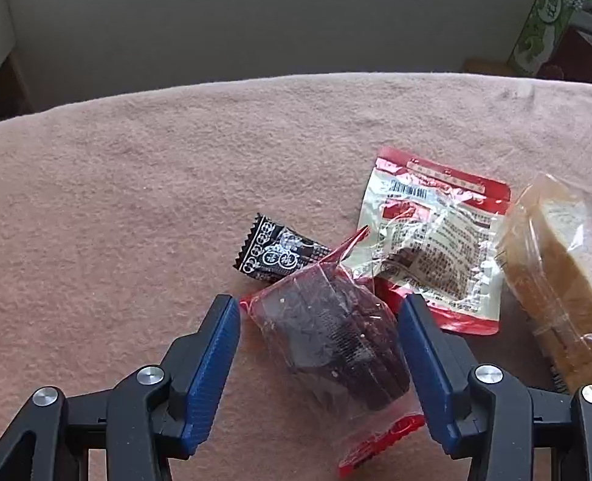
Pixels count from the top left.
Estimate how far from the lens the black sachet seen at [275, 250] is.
152 mm

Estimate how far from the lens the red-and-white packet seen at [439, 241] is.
154 mm

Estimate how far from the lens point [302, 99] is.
218 mm

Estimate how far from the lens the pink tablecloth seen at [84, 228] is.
159 mm

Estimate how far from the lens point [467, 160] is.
203 mm

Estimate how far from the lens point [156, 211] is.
167 mm

